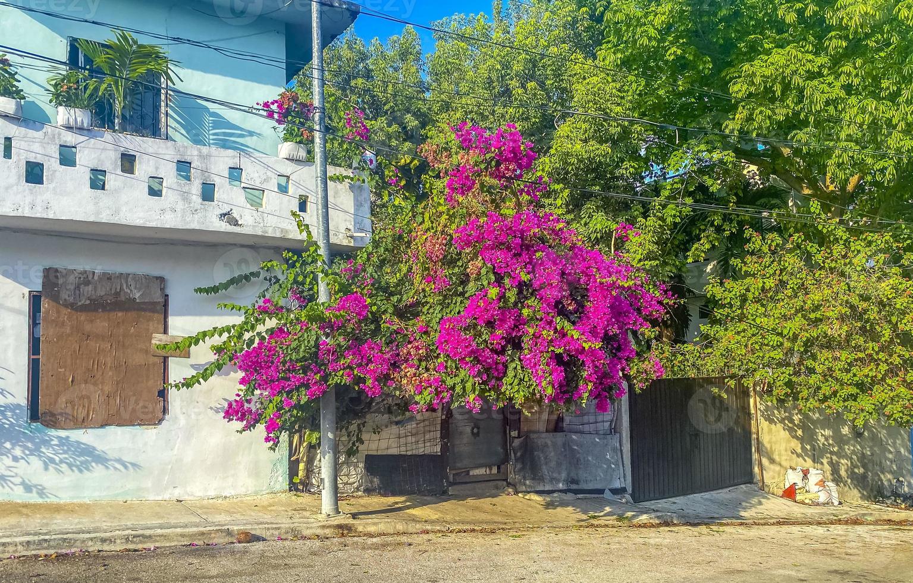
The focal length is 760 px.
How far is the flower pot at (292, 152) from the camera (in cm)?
1044.5
